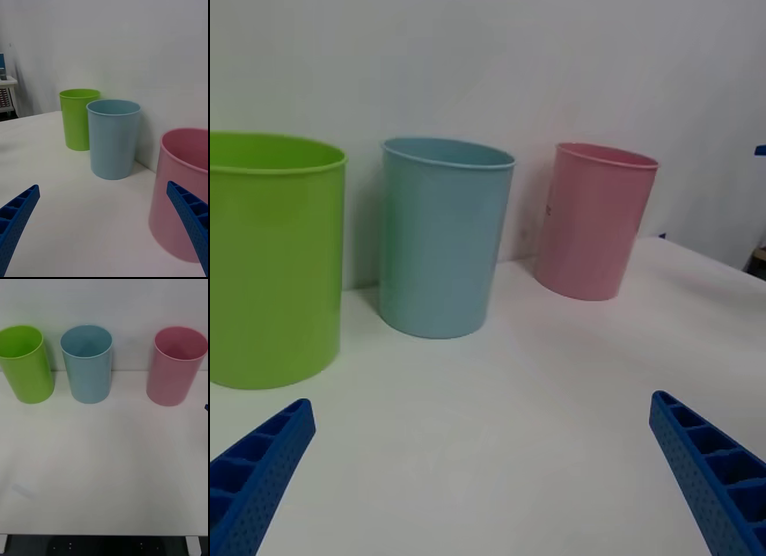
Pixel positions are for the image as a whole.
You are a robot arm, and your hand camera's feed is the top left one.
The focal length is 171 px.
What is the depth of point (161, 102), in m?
0.492
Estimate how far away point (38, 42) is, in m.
1.212
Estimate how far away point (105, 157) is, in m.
0.515
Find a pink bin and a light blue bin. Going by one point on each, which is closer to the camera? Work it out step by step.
Pink bin: at (173, 216), depth ≈ 31.1 cm
Light blue bin: at (113, 138), depth ≈ 48.1 cm
Compare the depths: 31.1 < 48.1
Closer to the camera: pink bin
